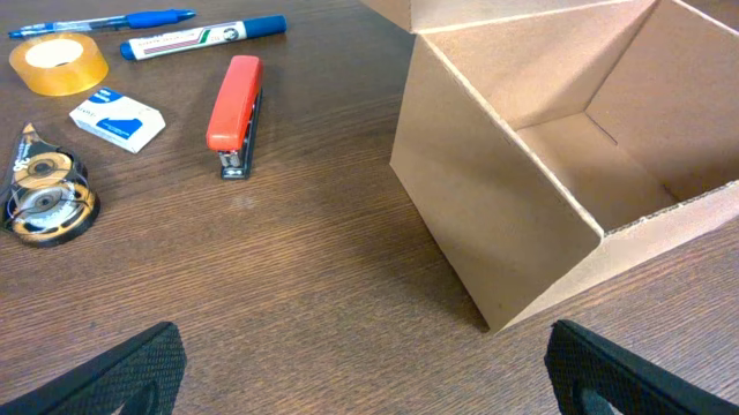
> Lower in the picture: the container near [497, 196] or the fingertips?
The fingertips.
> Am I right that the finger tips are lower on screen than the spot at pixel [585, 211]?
Yes.
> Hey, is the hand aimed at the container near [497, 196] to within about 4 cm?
No.
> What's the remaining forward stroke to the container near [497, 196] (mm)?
81 mm.
